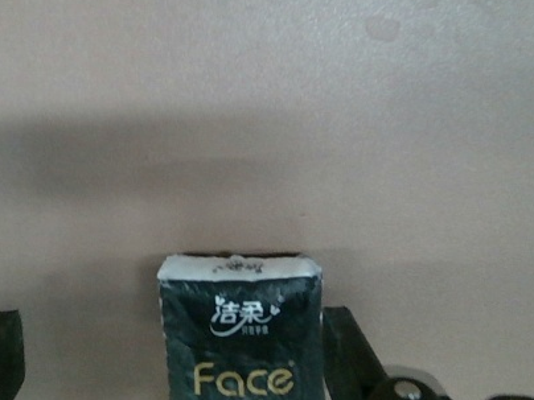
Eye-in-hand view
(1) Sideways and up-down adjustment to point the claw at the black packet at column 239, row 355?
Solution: Right: 2.1cm, then down: 1.0cm
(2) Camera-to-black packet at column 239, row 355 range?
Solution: 16.0cm
